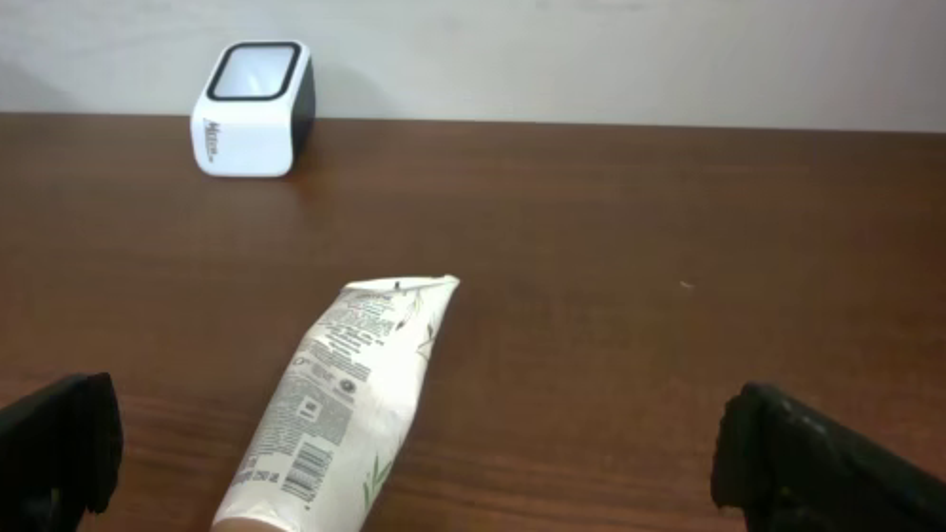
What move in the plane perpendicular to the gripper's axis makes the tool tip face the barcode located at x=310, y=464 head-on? 3.8cm to the left / 12.5cm down.
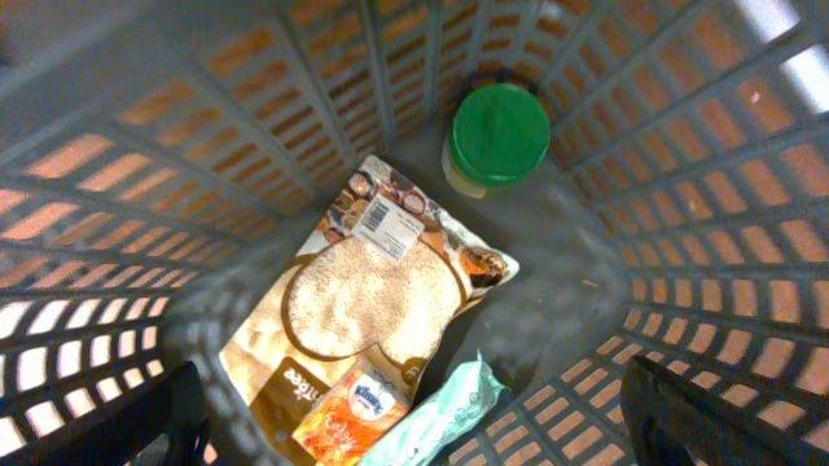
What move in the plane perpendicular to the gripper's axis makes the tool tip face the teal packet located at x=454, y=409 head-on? 2.7cm to the right / 16.5cm down.
